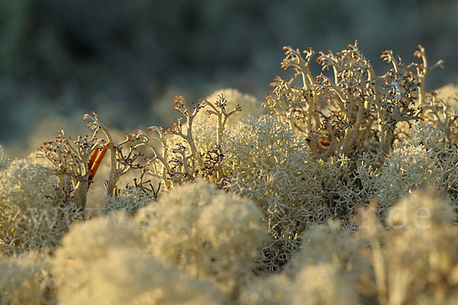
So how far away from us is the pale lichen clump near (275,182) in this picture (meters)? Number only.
0.221
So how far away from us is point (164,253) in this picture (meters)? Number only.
0.183
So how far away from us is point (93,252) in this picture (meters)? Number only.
0.173
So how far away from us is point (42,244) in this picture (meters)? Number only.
0.211
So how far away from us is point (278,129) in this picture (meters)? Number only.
0.230
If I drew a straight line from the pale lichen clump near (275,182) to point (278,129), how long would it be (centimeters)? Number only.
1.9
